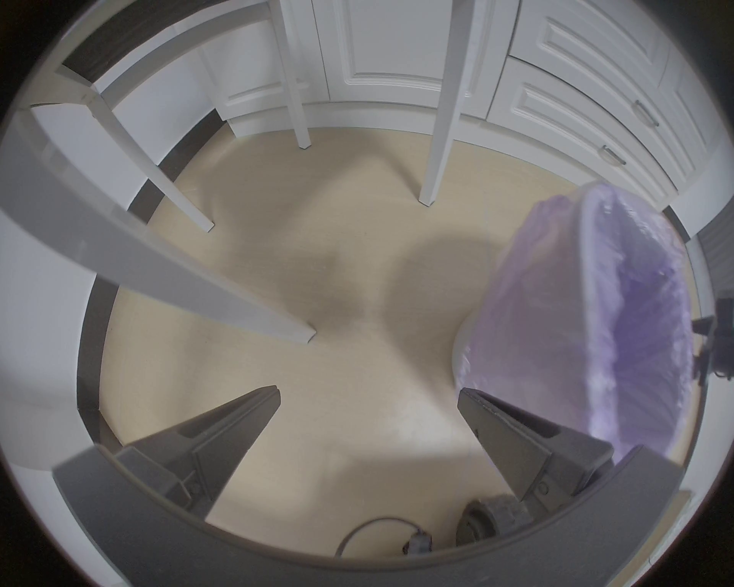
Which is farther from the spot the photo was taken from, pixel <380, 358> or pixel <403, 228>?
1: pixel <403, 228>
2: pixel <380, 358>
-> 1
How far off is pixel <377, 385> from whoever took this picture?
1: 136 mm
2: 1061 mm
3: 535 mm
4: 270 mm
-> 4
Estimate how far from the lens pixel <382, 398> is.
1: 263 mm
2: 123 mm
-> 1
